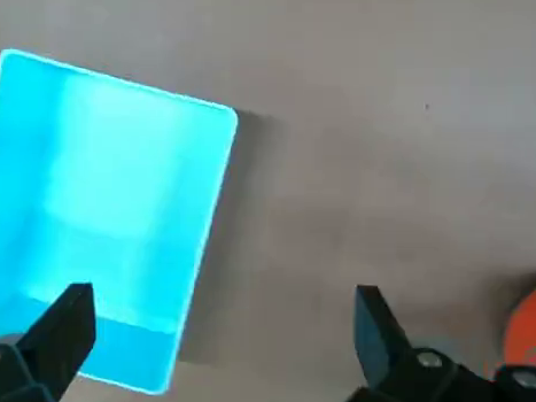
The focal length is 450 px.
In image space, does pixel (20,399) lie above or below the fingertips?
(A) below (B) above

(A)

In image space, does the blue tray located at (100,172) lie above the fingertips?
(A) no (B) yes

(B)

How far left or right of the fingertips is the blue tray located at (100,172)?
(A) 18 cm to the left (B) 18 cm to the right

(A)

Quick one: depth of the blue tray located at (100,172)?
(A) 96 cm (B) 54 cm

(B)

